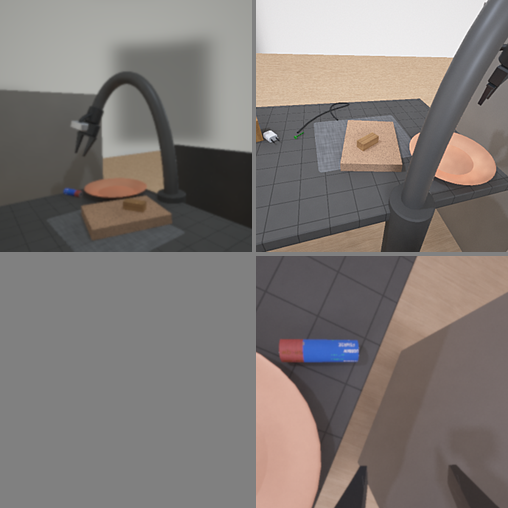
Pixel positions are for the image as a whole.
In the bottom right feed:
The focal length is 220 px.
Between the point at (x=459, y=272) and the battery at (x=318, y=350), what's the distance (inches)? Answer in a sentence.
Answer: distance from the point at (x=459, y=272) to the battery at (x=318, y=350) is roughly 44.4in
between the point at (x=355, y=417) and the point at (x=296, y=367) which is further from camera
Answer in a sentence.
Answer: Given the point at (x=355, y=417) and the point at (x=296, y=367), the farther one from the lens is the point at (x=355, y=417).
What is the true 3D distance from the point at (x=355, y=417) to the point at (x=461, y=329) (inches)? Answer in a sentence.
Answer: distance from the point at (x=355, y=417) to the point at (x=461, y=329) is roughly 22.6in
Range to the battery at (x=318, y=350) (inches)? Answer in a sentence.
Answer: The battery at (x=318, y=350) sits 7.8in from the camera.
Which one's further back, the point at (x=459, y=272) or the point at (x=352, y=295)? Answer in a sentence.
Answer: Measured from the camera, the farther of the point at (x=459, y=272) and the point at (x=352, y=295) is the point at (x=459, y=272).
